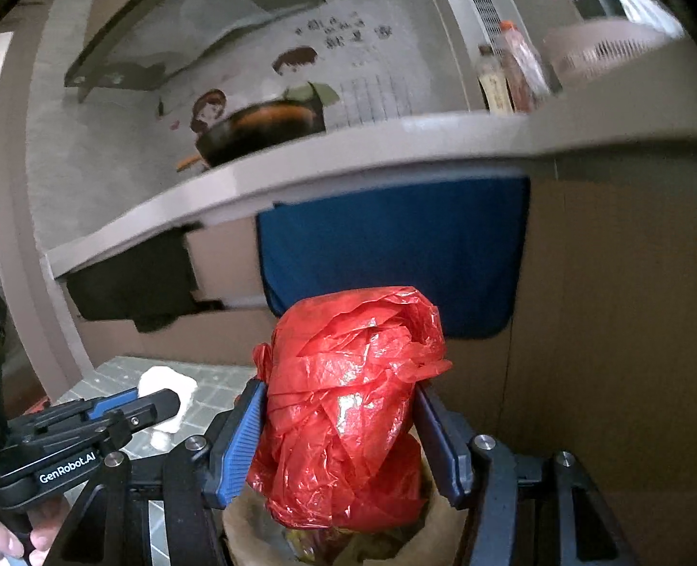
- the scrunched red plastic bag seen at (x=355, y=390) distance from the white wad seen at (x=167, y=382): 146 mm.
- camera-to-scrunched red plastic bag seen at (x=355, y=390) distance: 99 mm.
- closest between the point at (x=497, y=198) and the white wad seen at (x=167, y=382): The white wad seen at (x=167, y=382).
